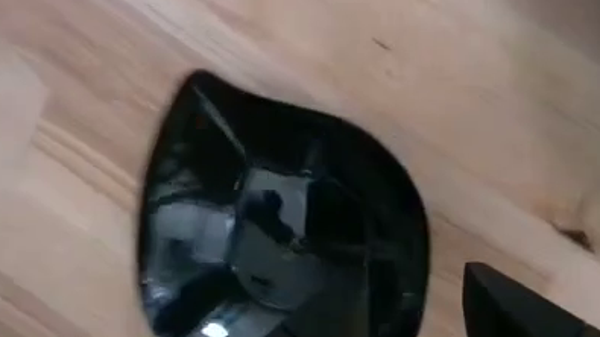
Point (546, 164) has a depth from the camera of 133 millimetres.
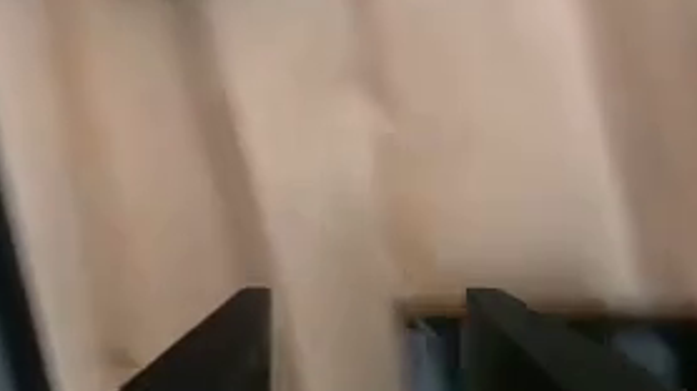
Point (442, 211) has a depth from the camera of 186 millimetres.
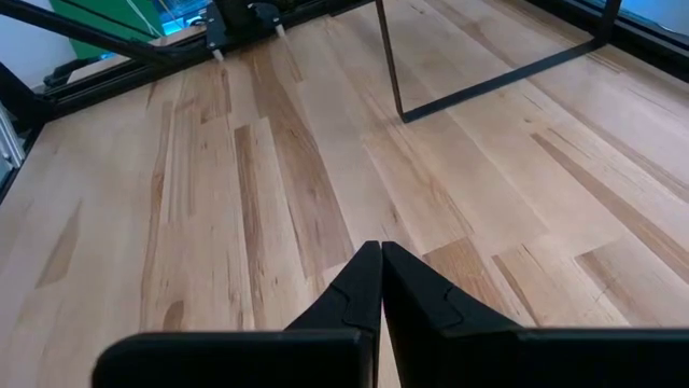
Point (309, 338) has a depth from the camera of 35 millimetres.
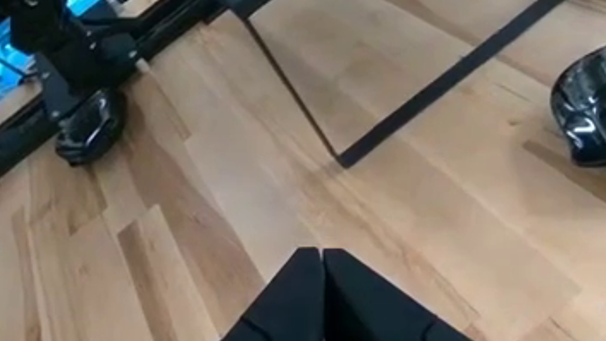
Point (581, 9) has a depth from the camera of 394 millimetres.
